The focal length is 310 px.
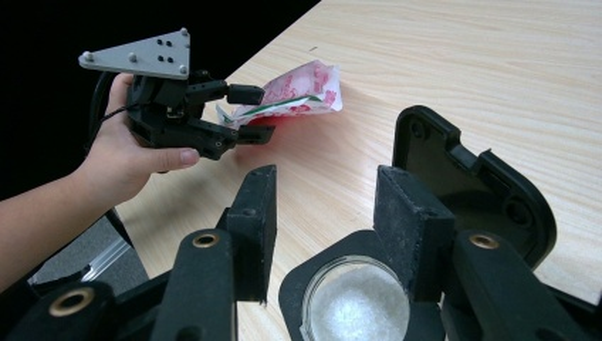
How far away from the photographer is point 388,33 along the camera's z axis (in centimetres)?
44.7

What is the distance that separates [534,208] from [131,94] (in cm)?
29.5

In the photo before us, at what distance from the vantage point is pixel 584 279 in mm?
198

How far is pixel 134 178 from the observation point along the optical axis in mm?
286

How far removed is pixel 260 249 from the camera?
0.243ft

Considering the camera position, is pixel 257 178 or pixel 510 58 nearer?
pixel 257 178

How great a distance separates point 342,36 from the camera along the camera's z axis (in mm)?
486

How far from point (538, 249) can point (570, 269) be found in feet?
0.53

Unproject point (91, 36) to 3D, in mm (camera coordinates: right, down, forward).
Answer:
(-422, -271, 618)

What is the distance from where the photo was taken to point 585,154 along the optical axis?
246mm

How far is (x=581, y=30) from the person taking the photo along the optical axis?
12.74 inches

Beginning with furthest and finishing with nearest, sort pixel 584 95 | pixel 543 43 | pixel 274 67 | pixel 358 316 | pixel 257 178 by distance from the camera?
1. pixel 274 67
2. pixel 543 43
3. pixel 584 95
4. pixel 358 316
5. pixel 257 178

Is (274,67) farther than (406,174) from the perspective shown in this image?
Yes

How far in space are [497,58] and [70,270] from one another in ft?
5.43

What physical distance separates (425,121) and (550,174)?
0.20m

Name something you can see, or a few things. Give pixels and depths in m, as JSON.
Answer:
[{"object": "jar", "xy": [355, 301], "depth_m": 0.176}]

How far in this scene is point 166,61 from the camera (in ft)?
0.78

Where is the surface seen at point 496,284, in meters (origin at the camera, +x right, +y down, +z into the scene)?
(0.035, 0.021, 0.055)
